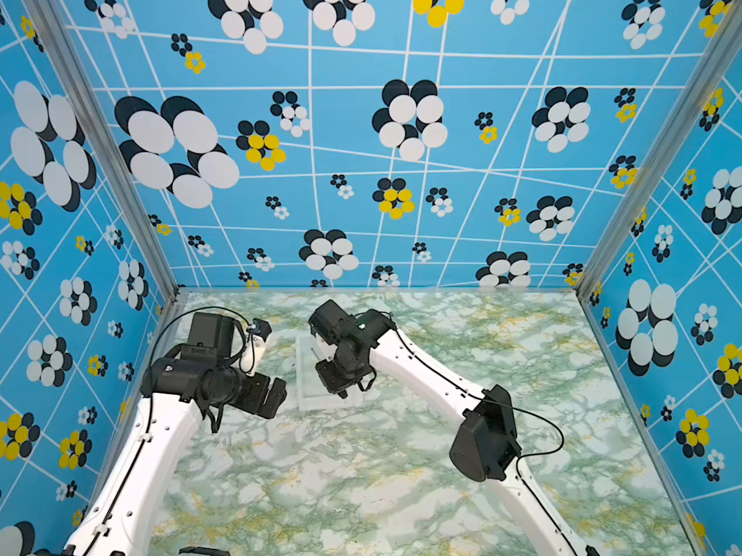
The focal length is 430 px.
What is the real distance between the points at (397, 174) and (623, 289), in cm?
61.9
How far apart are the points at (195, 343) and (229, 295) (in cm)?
64.9
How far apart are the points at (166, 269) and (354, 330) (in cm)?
74.4
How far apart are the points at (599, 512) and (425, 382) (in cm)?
51.5
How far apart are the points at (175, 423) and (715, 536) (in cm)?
100.8
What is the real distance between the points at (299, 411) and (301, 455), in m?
0.099
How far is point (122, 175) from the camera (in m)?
0.964
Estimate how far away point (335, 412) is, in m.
0.986
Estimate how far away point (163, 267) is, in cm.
118.0
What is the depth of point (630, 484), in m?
0.874
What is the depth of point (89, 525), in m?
0.411
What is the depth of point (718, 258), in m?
0.814
